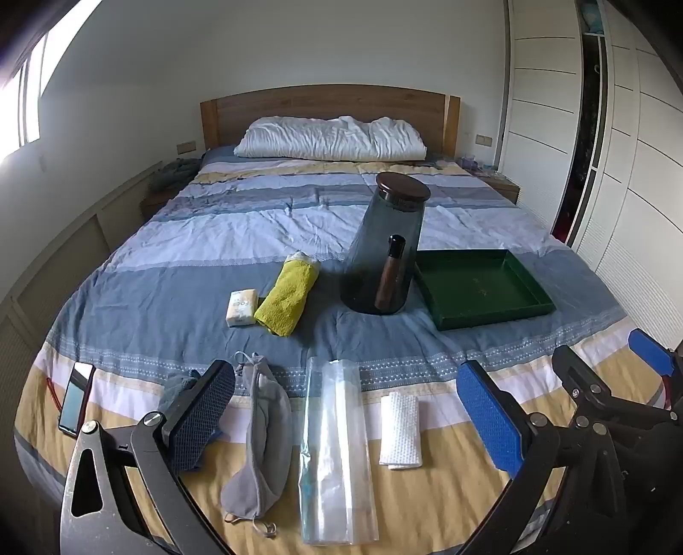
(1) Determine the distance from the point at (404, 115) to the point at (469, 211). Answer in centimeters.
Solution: 111.5 centimeters
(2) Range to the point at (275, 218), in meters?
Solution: 0.818 meters
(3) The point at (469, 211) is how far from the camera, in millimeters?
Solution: 893 millimeters
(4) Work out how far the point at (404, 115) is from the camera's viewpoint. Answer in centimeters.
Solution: 152.4 centimeters
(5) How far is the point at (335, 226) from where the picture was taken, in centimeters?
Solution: 75.9 centimeters
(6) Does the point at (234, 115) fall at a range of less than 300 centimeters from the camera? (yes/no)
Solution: Yes
